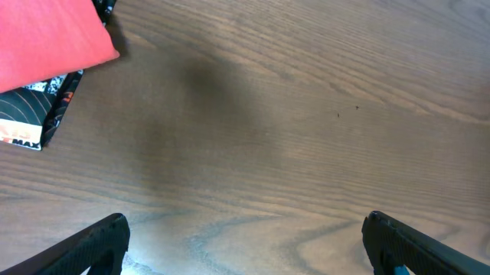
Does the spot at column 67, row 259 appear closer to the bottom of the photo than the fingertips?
yes

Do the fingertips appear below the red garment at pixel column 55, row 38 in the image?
yes

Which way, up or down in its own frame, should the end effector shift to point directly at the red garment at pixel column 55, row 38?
up

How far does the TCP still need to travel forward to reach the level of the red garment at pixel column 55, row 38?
~15.0cm

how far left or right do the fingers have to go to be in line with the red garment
left by 15.9cm

